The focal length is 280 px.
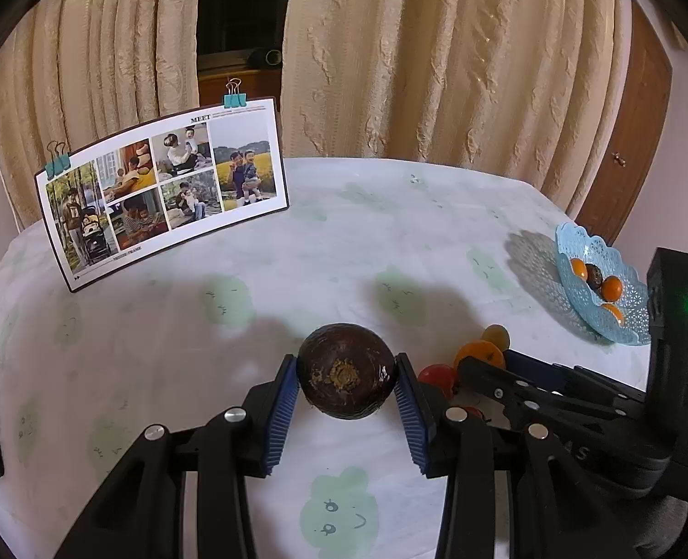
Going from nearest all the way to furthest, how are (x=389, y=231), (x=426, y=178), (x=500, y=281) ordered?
(x=500, y=281) → (x=389, y=231) → (x=426, y=178)

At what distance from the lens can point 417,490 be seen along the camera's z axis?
131 millimetres

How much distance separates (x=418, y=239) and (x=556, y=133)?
0.822 metres

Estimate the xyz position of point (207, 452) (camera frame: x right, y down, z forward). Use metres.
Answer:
(-0.035, 0.044, 0.056)

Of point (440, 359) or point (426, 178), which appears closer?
point (440, 359)

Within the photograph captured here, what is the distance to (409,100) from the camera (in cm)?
56.7

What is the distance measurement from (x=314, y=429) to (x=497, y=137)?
928 mm

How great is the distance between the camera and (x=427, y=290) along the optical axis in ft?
0.847

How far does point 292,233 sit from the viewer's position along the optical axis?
0.993 ft

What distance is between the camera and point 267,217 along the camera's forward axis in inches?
12.75

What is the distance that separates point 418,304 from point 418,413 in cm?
17.1

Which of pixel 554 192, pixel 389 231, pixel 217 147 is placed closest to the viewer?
pixel 217 147

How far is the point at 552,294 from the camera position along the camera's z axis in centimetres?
27.4

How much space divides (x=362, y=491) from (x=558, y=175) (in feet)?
3.703

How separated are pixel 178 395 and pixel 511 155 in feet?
3.222

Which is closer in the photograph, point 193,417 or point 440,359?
point 193,417

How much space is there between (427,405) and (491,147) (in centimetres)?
92.5

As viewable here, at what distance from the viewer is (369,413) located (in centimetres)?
10.8

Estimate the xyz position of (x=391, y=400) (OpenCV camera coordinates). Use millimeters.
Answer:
(32, 81, 176)

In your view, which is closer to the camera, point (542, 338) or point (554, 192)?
point (542, 338)

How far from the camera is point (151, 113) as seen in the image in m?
0.381

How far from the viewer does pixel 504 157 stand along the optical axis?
739 mm

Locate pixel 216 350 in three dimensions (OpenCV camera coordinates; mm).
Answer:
(-95, 52, 190)
